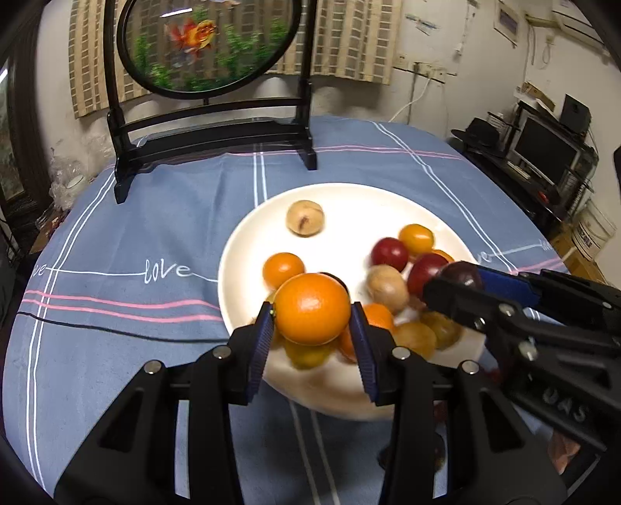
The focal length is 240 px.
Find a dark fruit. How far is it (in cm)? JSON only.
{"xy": [389, 251], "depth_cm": 20.7}
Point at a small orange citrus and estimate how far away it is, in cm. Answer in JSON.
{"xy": [311, 304], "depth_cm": 10.8}
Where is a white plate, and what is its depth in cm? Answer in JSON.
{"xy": [361, 214], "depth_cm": 28.2}
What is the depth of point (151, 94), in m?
0.701
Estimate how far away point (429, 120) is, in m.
1.043
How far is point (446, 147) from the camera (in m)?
0.510
